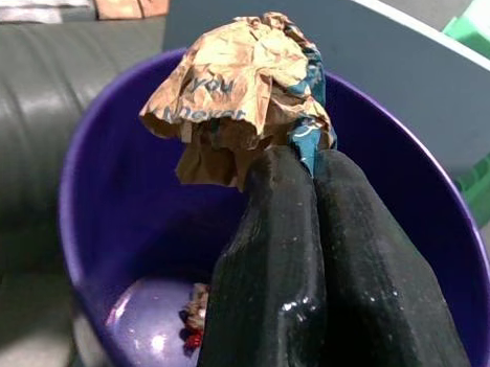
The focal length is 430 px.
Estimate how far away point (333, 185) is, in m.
0.078
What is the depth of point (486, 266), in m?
0.292
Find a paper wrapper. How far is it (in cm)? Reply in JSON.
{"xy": [243, 93], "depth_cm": 11.0}
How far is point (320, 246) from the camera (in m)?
0.068
